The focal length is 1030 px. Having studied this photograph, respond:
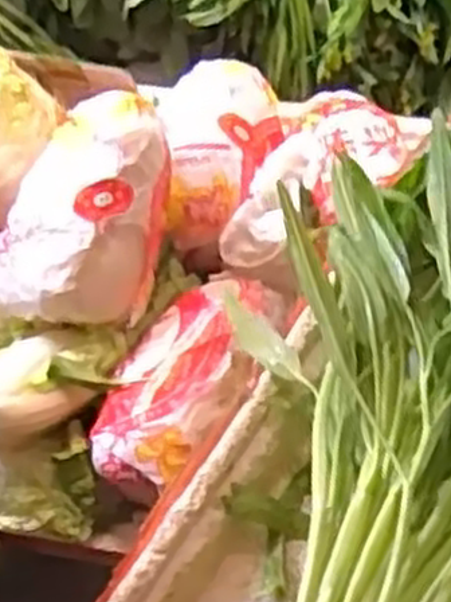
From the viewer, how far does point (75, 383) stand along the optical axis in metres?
0.749

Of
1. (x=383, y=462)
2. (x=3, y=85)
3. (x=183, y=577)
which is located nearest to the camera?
(x=383, y=462)

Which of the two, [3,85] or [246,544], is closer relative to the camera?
[246,544]

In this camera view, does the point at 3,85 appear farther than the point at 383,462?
Yes

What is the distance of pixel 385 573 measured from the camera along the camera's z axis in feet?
1.429

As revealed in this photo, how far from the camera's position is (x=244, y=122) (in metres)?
0.870

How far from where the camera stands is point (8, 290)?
78.2cm

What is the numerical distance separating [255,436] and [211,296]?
0.241 meters

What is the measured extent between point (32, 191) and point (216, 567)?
35.0 cm

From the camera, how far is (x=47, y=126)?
2.774 feet

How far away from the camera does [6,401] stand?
0.743 m

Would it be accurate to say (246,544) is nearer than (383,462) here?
No

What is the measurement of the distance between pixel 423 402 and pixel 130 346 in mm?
344

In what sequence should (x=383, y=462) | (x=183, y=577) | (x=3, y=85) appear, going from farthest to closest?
(x=3, y=85)
(x=183, y=577)
(x=383, y=462)

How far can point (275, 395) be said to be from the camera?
575 mm

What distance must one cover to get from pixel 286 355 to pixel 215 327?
0.606 feet

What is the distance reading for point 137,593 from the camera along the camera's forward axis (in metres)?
0.533

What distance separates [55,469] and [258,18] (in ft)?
1.863

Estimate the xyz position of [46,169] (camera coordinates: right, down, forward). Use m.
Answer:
(-0.130, -0.093, 0.786)

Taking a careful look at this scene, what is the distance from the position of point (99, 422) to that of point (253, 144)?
27.6 centimetres

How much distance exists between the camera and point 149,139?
77.2 cm

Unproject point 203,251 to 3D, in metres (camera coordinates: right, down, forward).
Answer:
(-0.017, -0.038, 0.854)

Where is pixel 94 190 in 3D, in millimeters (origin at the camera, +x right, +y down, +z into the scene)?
(-92, -77, 762)
